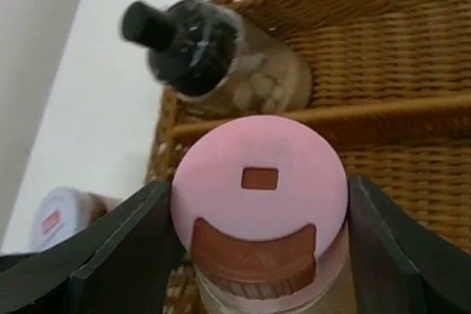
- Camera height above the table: 31.0 centimeters
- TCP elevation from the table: 19.9 centimeters
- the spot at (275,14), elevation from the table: 3.8 centimeters
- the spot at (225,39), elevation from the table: 10.2 centimeters
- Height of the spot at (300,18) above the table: 2.5 centimeters
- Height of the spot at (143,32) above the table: 14.5 centimeters
